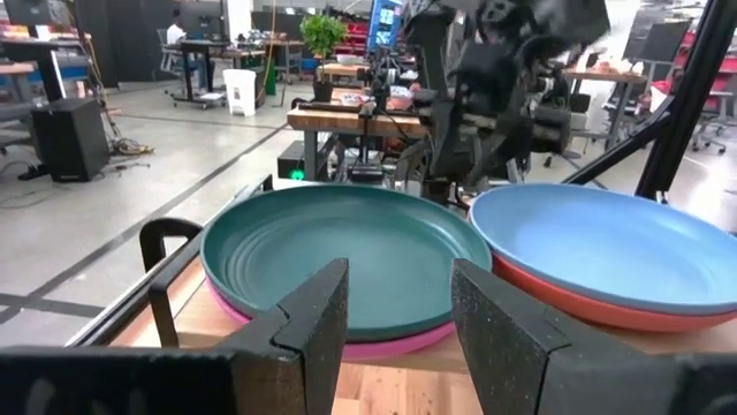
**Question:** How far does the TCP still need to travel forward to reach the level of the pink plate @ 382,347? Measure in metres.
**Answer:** 0.056 metres more.

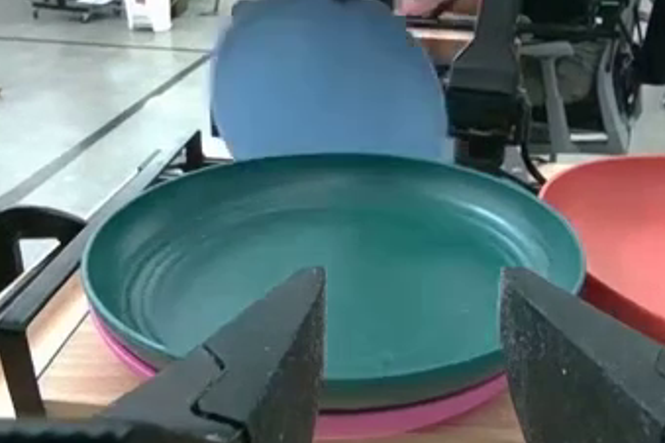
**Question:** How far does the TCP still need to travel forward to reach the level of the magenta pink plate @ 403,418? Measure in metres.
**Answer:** 0.058 metres more.

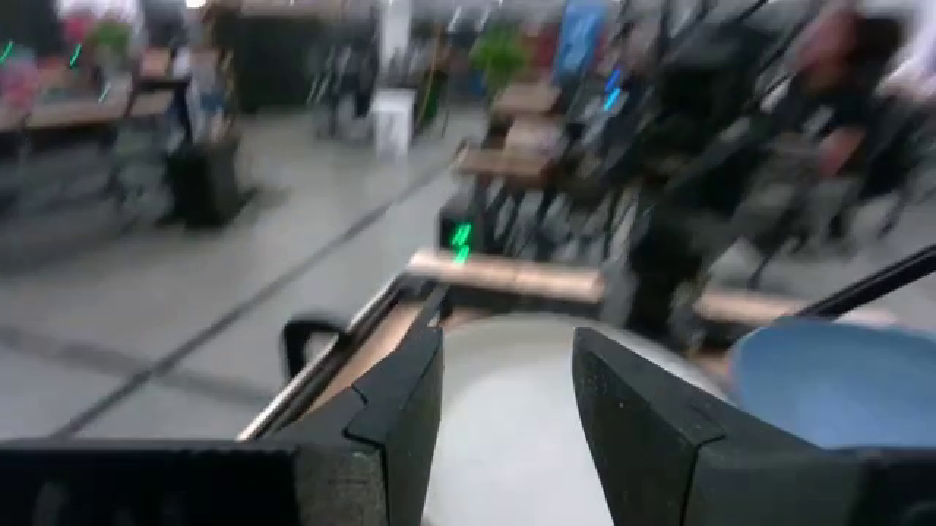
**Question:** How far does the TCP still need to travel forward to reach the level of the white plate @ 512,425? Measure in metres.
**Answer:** 0.132 metres more.

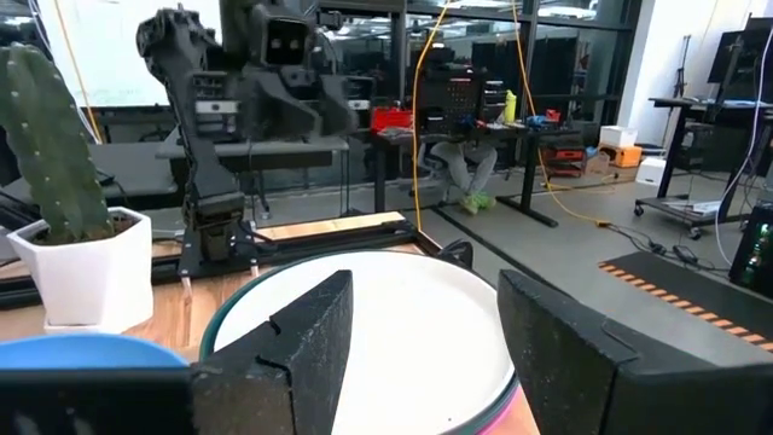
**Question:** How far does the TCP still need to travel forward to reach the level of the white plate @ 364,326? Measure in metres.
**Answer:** 0.150 metres more.

